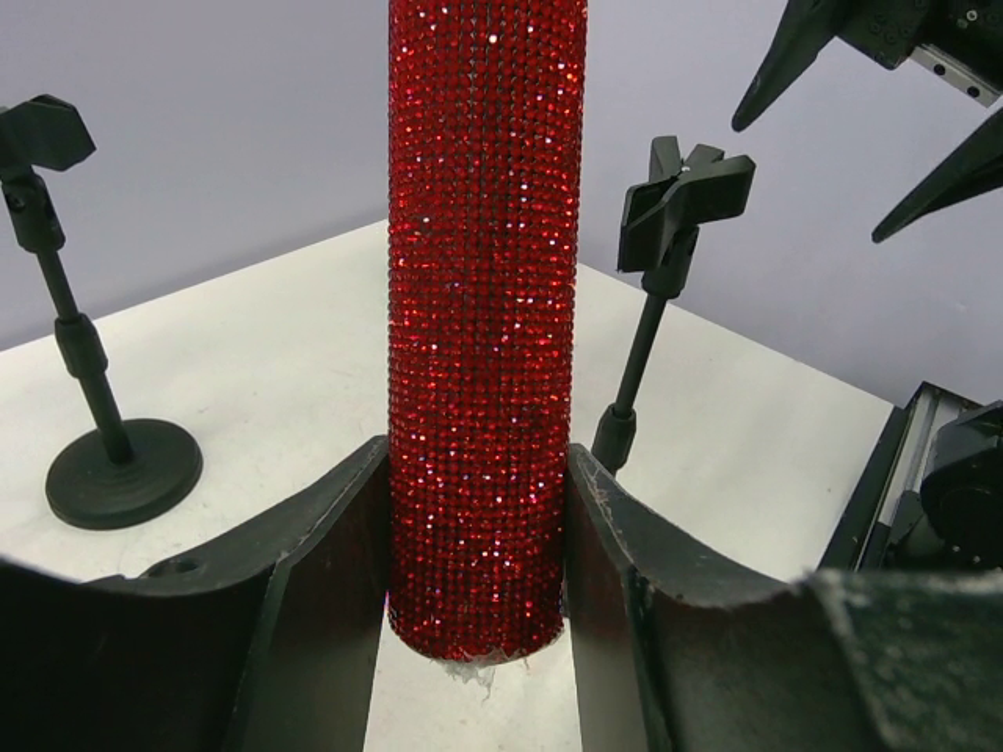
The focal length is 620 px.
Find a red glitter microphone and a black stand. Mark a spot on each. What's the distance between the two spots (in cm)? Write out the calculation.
Red glitter microphone: at (486, 71), depth ≈ 10.3 cm
Black stand: at (123, 473), depth ≈ 47.1 cm
Gap in the image plane ≈ 31.3 cm
Depth gap = 47.1 - 10.3 = 36.8 cm
Distance = √(gap in the image plane² + depth gap²) = √(31.3² + 36.8²) = 48.3 cm
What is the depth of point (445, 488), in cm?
11.3
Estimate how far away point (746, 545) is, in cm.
50.5
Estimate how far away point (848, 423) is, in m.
0.646
